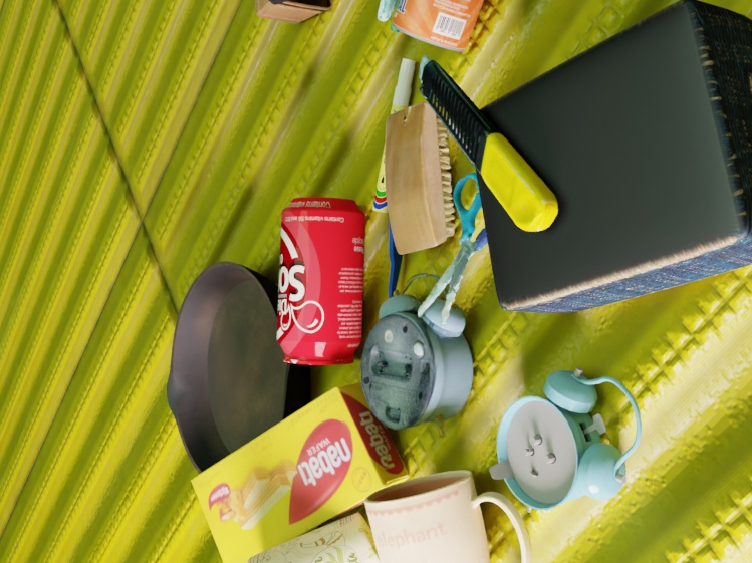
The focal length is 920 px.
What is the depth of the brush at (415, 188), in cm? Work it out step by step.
Edge pixels: (412, 104), (424, 249)
Real size parallel to the image plane ≈ 11.7 cm
Size in pixels = √((424 − 412)² + (249 − 104)²) = 145 px
Distance = focal length × real size ÷ size in pixels = 920 × 11.7 ÷ 145 = 74.2 cm
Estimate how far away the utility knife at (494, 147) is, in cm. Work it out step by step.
Edge pixels: (421, 58), (550, 227)
Real size parallel to the image plane ≈ 13.9 cm
Size in pixels = √((550 − 421)² + (227 − 58)²) = 213 px
Distance = focal length × real size ÷ size in pixels = 920 × 13.9 ÷ 213 = 60.0 cm
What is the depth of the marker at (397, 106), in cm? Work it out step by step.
Edge pixels: (409, 59), (376, 212)
Real size parallel to the image plane ≈ 13.5 cm
Size in pixels = √((409 − 376)² + (212 − 59)²) = 157 px
Distance = focal length × real size ÷ size in pixels = 920 × 13.5 ÷ 157 = 79.1 cm
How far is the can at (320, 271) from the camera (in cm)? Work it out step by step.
Edge pixels: (323, 197), (318, 366)
Real size parallel to the image plane ≈ 14.9 cm
Size in pixels = √((323 − 318)² + (366 − 197)²) = 169 px
Distance = focal length × real size ÷ size in pixels = 920 × 14.9 ÷ 169 = 81.1 cm
